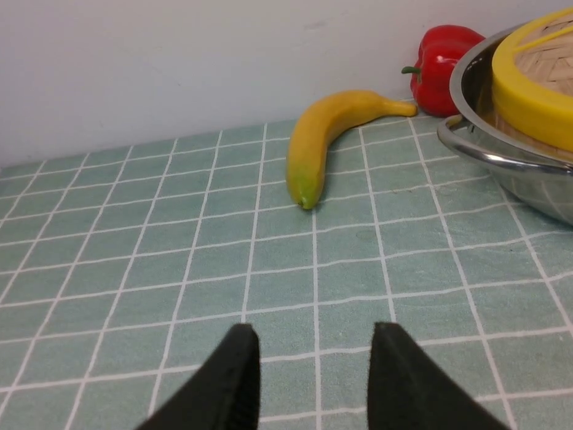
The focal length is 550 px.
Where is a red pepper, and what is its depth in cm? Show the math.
Pixel: (449, 41)
Endpoints: (423, 110), (453, 25)
Apparent size = √((453 − 423)² + (110 − 25)²) = 90 px
True size ≈ 7.7 cm
Distance from the camera = focal length × true size / apparent size = 550 × 7.7 / 90 = 47.1 cm
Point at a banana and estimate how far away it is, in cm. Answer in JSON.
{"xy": [347, 109], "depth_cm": 50.3}
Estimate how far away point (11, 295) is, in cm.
39.8
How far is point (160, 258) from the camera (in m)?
0.41
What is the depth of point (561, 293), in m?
0.33
